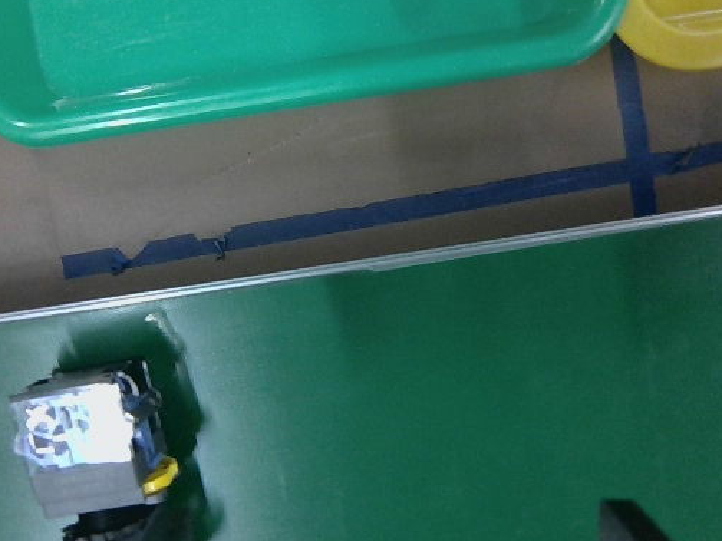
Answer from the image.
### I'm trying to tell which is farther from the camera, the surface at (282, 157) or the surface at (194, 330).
The surface at (282, 157) is farther.

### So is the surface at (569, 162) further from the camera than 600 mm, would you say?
no

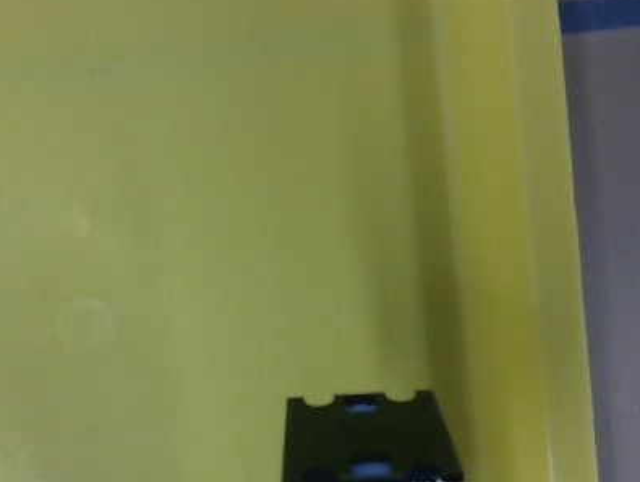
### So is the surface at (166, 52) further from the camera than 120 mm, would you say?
yes

